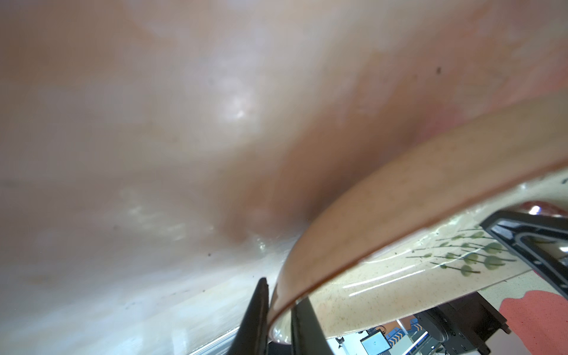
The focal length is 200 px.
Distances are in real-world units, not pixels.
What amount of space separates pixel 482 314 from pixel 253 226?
1.301 ft

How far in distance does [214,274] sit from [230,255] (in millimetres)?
15

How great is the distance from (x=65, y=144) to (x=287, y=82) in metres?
0.039

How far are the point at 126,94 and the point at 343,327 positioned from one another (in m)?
0.180

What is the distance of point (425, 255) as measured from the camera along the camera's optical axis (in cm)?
16.5

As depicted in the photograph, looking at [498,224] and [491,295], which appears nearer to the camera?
[498,224]

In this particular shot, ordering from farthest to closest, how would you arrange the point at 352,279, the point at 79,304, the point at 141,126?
the point at 352,279 → the point at 79,304 → the point at 141,126

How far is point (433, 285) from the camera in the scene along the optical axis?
16.6 centimetres

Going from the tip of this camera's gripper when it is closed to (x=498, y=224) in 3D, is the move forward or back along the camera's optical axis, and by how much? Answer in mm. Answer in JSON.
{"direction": "forward", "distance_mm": 23}

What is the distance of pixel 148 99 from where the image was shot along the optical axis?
0.104ft

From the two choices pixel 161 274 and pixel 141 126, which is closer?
pixel 141 126

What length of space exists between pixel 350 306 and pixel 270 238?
0.360 ft

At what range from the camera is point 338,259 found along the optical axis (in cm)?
5.4

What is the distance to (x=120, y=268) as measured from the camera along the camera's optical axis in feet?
0.188

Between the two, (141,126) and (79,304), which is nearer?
(141,126)

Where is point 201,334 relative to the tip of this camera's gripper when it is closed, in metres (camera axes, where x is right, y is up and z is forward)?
(-0.061, -0.069, 0.064)

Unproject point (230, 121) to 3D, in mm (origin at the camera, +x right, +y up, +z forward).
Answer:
(-10, 10, 41)

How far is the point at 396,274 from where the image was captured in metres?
0.168

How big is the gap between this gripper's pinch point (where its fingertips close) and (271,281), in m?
0.054

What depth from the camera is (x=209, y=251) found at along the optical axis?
7.4cm

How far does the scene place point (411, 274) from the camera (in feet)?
0.554

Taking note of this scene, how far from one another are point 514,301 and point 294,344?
736 mm

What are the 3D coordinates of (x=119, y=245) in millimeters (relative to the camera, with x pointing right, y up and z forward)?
(-41, -17, 51)

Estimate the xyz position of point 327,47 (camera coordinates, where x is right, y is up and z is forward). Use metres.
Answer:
(0.009, 0.023, 0.039)

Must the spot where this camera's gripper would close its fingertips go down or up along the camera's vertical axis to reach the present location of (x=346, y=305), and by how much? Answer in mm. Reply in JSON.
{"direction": "down", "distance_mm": 44}

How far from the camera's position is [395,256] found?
16.5 centimetres

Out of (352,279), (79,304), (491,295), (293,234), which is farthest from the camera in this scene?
(491,295)
